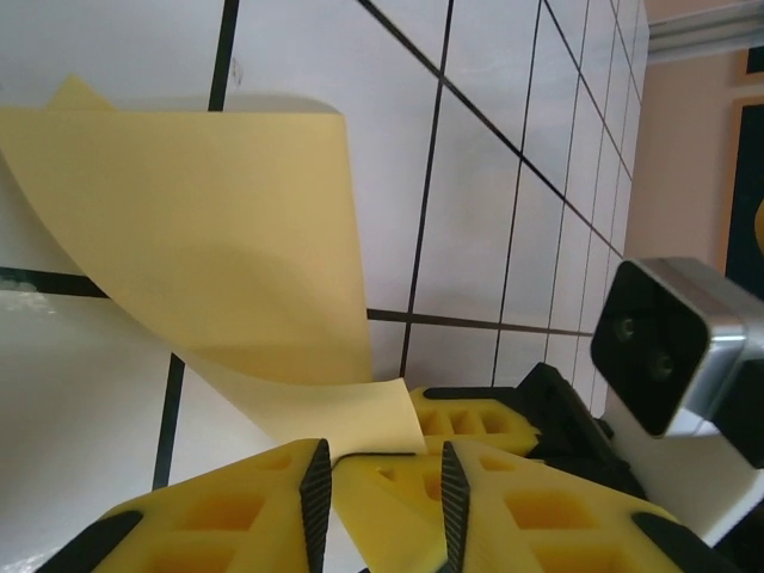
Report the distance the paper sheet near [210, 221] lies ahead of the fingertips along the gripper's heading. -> Roughly 4 centimetres.
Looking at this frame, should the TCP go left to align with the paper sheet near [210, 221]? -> Yes.
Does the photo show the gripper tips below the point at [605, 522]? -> No.
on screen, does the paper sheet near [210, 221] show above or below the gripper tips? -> Above.
